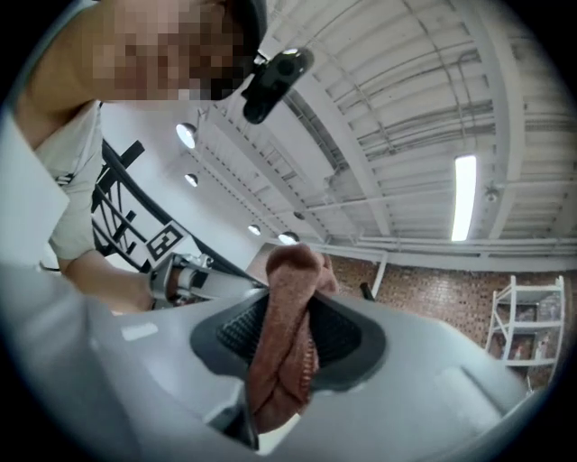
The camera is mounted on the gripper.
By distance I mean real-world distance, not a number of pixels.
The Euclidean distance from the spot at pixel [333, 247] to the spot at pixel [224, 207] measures 485 centimeters.
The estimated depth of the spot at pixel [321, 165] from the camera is 190 centimeters.
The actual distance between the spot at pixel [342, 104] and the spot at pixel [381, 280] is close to 295 centimeters.
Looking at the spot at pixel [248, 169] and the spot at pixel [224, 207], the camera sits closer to the spot at pixel [248, 169].
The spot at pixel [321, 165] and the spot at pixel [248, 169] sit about 250 centimeters from each other.
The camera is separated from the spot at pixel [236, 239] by 599 centimeters.
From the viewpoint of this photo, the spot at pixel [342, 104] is 129 centimeters away.
